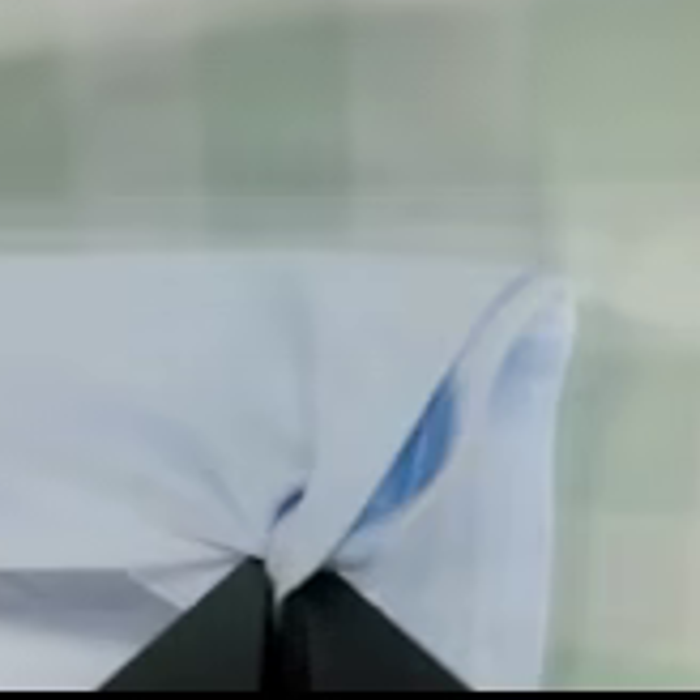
Depth reading at the spot at (488, 164)? In centimetres, please. Answer in a sentence.
Its depth is about 23.4 cm.
Distance from the spot at (680, 591) to the spot at (642, 300)? In centimetres, please. Tell me briefly.
Somewhere around 7.5 cm.
Depth estimate for the spot at (642, 113), please. In centimetres, please. Tell me briefly.
Maybe 22.0 cm.
